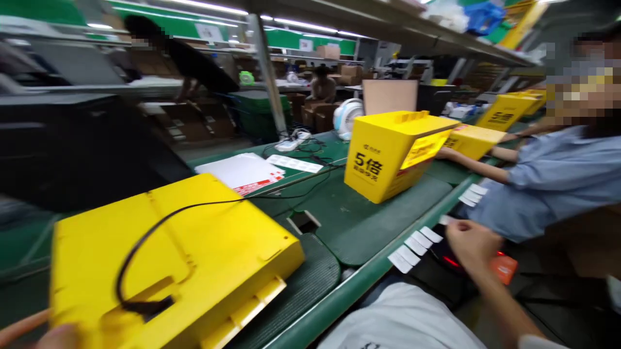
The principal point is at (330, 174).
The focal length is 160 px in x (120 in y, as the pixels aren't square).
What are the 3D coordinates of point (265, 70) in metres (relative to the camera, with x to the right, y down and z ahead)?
(-0.278, -0.588, 0.666)

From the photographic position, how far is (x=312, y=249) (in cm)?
38.5

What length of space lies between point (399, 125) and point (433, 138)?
9.9 centimetres

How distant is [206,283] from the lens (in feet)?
0.611

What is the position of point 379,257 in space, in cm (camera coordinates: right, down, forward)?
(11.8, 26.4, 37.1)

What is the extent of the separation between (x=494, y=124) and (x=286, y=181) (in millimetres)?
1532

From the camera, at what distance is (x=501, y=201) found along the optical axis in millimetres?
720

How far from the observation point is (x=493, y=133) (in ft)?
2.350

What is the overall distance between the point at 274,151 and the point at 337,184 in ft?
1.439

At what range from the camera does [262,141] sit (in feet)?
5.948

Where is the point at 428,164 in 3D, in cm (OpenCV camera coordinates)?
(33.0, -4.1, 52.7)

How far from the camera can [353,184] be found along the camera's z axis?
571 mm

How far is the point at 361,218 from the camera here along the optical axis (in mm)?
476

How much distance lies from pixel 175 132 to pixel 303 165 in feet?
9.154

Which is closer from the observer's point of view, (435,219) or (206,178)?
(206,178)

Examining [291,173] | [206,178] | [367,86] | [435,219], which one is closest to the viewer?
[206,178]

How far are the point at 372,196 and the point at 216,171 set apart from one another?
657 millimetres

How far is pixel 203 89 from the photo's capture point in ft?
6.544

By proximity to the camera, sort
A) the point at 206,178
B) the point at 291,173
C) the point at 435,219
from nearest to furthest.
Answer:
the point at 206,178 < the point at 435,219 < the point at 291,173

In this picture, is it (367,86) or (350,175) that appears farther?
(367,86)

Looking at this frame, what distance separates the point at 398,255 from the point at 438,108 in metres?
1.383

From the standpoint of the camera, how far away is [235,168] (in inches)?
26.71

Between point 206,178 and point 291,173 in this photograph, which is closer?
point 206,178
